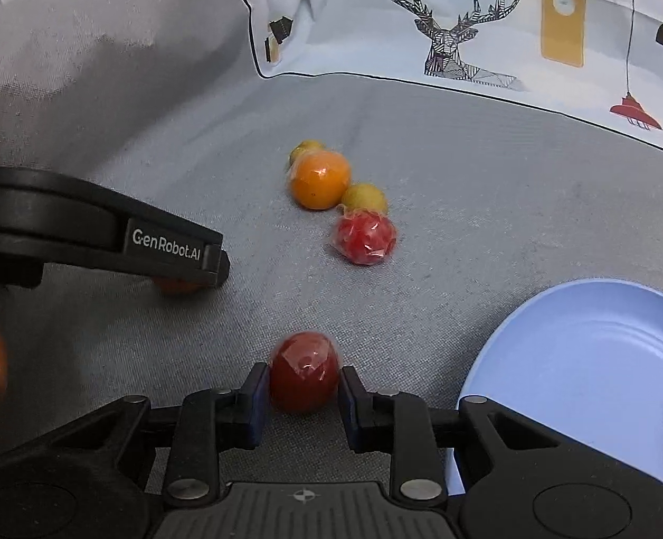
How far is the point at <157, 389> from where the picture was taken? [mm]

approximately 171 millimeters

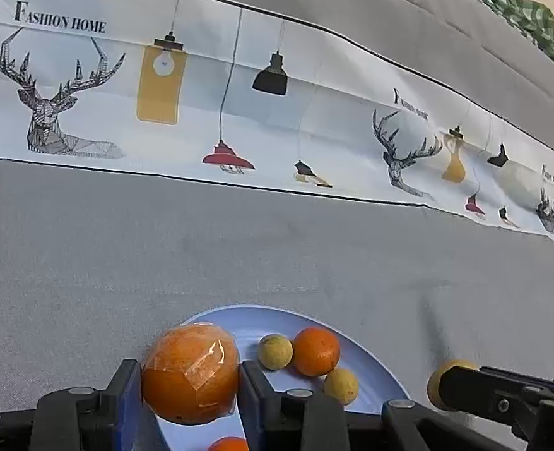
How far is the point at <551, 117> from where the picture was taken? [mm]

approximately 1101 millimeters

